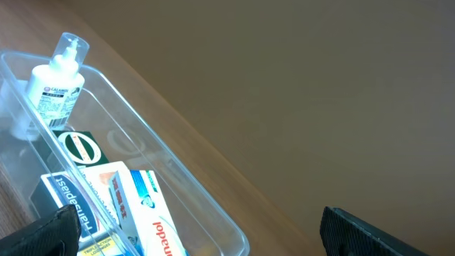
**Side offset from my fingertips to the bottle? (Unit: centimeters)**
Left: 17.5 cm

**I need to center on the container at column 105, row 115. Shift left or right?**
Left

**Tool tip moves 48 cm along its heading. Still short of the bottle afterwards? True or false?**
False

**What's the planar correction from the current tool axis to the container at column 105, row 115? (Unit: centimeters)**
Left: 14.5 cm, down: 6.2 cm

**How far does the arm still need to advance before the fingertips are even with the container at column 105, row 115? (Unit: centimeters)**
25.3 cm

